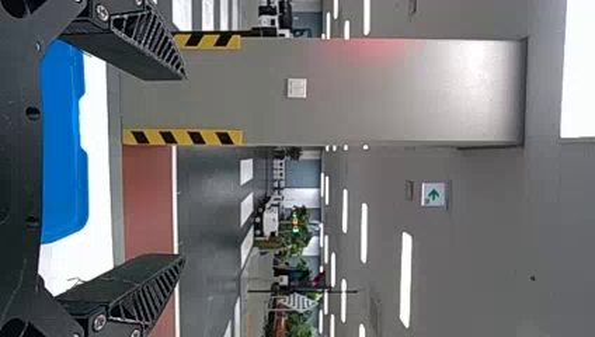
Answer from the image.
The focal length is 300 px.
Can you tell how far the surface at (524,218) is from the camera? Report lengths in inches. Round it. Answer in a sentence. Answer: Looking through the camera, the surface at (524,218) is about 80 inches away.
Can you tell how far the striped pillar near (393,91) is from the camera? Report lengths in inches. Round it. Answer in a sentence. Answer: Looking through the camera, the striped pillar near (393,91) is about 79 inches away.
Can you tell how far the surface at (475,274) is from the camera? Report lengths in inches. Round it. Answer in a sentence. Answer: Looking through the camera, the surface at (475,274) is about 102 inches away.
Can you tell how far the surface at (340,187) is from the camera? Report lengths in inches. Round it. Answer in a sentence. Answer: Looking through the camera, the surface at (340,187) is about 356 inches away.
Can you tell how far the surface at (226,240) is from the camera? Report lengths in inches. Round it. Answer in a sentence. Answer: Looking through the camera, the surface at (226,240) is about 216 inches away.
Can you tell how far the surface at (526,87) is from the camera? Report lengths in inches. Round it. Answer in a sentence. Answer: Looking through the camera, the surface at (526,87) is about 79 inches away.
